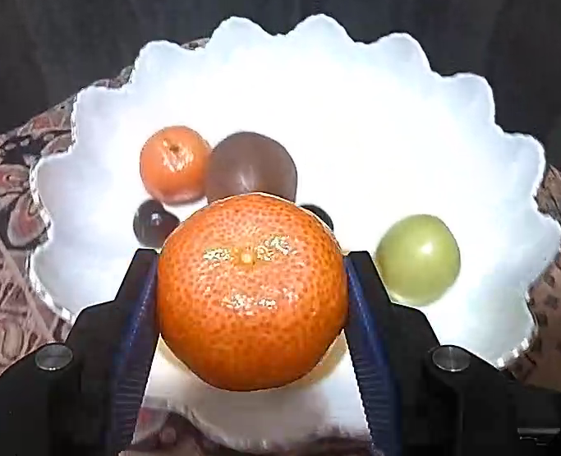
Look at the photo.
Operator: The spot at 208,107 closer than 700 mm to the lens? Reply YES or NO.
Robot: YES.
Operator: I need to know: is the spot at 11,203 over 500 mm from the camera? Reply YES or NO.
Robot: NO.
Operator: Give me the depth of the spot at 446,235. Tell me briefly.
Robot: That's 253 mm.
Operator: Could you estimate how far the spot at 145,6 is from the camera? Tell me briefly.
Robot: The camera is 456 mm from the spot at 145,6.
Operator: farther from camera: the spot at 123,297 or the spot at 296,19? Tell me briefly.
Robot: My answer is the spot at 296,19.
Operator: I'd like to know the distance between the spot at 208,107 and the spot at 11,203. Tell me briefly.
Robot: It's about 155 mm.
